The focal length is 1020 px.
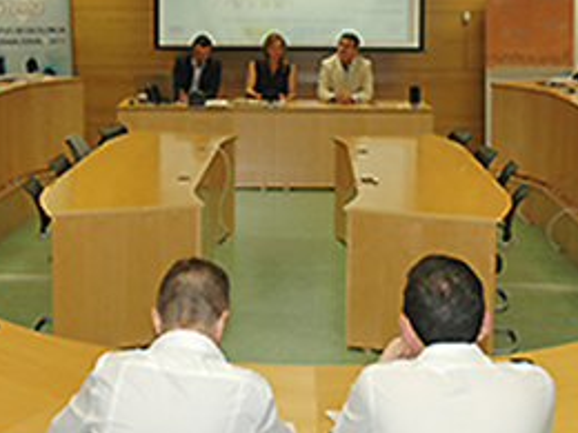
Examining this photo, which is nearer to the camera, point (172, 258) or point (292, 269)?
point (172, 258)

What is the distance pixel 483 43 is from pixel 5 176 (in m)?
5.98

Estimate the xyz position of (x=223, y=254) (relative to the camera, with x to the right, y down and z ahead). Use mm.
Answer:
(-481, 270, 7514)

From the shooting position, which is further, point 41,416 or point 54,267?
point 54,267

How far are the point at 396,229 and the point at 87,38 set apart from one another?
25.7 feet

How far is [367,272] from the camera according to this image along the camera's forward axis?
5359 mm

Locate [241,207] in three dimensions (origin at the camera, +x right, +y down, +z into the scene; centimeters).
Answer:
(-43, -9, 908)

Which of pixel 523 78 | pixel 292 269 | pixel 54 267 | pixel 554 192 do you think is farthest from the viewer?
pixel 523 78

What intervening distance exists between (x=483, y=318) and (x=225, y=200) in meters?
6.11

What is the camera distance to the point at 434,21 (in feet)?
39.0

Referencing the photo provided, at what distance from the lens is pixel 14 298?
641 cm

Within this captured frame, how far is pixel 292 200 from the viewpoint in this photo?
9.36 metres

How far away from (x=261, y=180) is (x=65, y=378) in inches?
262

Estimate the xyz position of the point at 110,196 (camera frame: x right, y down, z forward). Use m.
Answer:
(-0.97, -0.11, 5.50)

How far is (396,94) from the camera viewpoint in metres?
12.1

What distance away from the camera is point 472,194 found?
5588 millimetres

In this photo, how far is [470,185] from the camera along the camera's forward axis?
5851 millimetres

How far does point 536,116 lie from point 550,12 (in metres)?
2.56

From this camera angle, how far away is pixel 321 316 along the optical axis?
6050 mm

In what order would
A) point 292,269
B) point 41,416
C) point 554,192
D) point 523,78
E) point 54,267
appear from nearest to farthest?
point 41,416, point 54,267, point 292,269, point 554,192, point 523,78

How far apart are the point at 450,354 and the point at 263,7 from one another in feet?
31.6

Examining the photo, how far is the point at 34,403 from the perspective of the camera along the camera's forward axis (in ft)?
9.61

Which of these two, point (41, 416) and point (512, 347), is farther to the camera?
point (512, 347)
